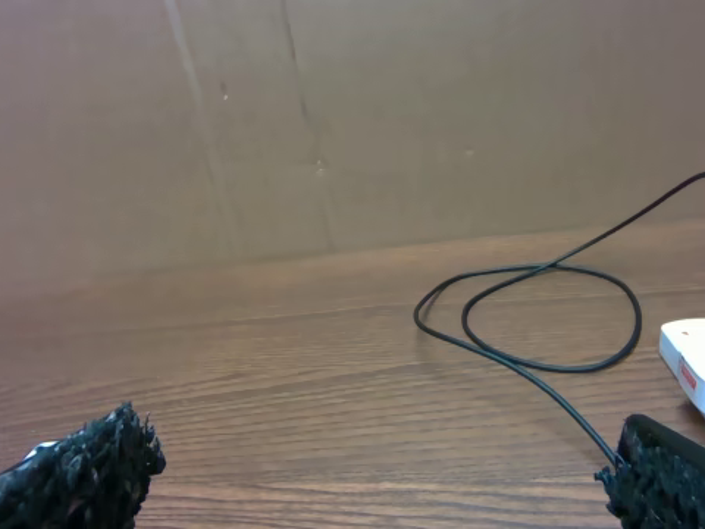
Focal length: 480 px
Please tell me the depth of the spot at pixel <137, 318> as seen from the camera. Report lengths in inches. 23.6
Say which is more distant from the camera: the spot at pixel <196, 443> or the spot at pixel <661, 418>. spot at pixel <196, 443>
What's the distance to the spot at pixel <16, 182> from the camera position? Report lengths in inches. 28.1
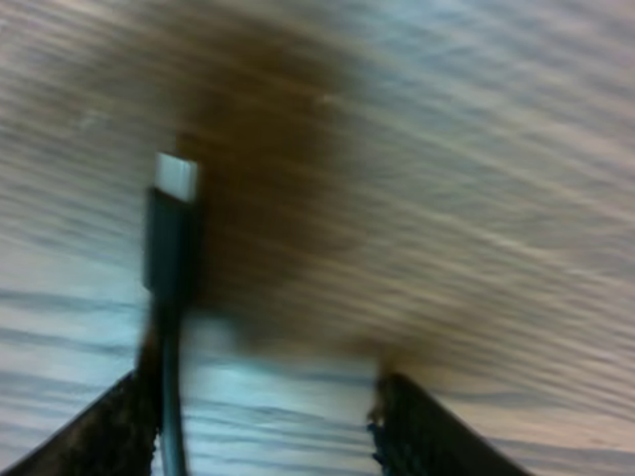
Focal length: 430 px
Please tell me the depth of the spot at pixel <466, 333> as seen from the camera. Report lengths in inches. 3.8
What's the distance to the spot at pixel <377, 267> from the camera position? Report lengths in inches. 3.5
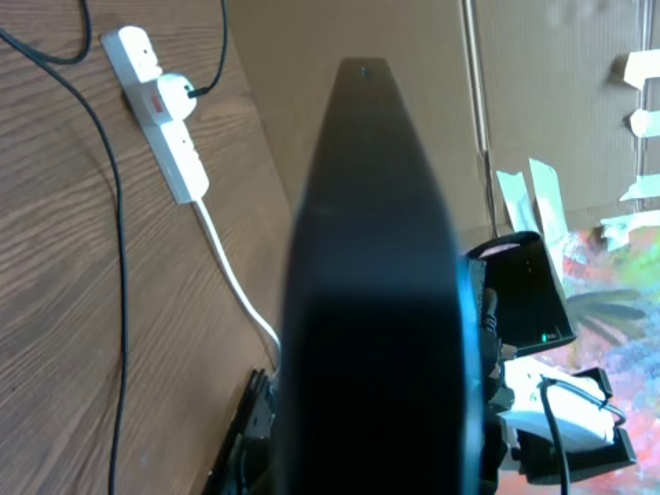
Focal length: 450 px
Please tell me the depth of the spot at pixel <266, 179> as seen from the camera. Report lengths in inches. 35.0
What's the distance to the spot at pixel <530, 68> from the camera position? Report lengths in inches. 32.3
